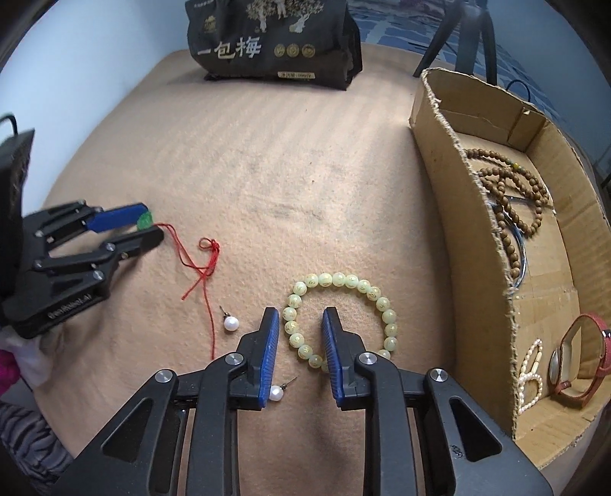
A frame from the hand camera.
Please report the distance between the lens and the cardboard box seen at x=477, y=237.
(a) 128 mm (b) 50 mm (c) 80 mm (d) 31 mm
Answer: (c) 80 mm
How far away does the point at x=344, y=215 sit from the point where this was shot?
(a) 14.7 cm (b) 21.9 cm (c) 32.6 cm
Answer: (a) 14.7 cm
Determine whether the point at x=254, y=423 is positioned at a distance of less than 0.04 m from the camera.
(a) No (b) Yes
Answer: (a) No
